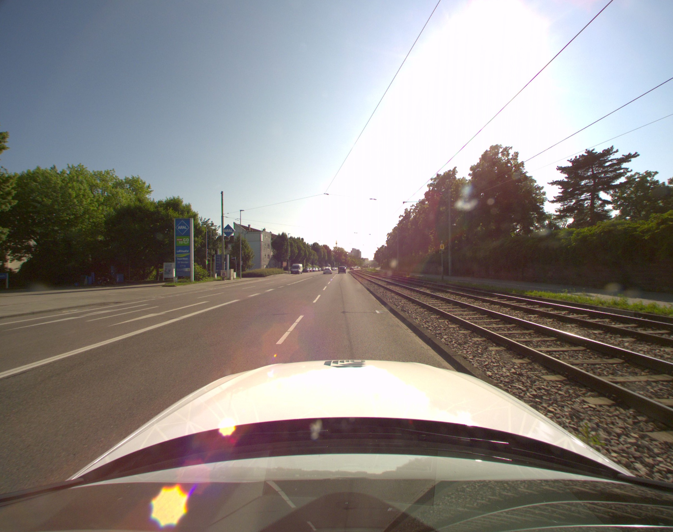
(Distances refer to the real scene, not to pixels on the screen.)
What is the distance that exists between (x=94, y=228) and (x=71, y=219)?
7.88 ft

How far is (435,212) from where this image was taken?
42126 mm

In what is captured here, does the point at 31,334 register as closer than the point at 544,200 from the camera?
Yes

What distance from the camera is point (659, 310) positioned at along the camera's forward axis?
7.07m

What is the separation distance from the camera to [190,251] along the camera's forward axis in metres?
26.6

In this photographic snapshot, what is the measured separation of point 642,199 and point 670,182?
3.81 meters

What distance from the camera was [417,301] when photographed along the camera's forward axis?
10.6 m

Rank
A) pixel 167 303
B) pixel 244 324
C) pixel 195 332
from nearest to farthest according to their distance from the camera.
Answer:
pixel 195 332 < pixel 244 324 < pixel 167 303

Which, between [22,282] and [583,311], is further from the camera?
[22,282]

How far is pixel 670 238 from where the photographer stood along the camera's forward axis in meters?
10.3

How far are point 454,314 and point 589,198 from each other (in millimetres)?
39661

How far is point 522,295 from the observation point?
11.9 m

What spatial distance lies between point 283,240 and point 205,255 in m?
30.8

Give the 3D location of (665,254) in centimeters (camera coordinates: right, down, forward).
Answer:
(1349, -40, 1046)

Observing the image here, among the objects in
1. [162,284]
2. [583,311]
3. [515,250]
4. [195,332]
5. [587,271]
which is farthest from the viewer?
[162,284]

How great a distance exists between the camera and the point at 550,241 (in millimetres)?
16293

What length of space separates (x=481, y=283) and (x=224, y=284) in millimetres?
24530

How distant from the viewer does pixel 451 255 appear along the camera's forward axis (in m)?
30.9

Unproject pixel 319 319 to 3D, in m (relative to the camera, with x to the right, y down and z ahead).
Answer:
(-0.63, 1.58, 7.35)

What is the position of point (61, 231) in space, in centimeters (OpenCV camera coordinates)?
(-3297, -383, 2967)

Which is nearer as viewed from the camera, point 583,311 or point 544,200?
point 583,311

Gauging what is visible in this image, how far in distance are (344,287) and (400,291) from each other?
4.21 meters

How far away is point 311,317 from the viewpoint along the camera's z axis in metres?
7.69
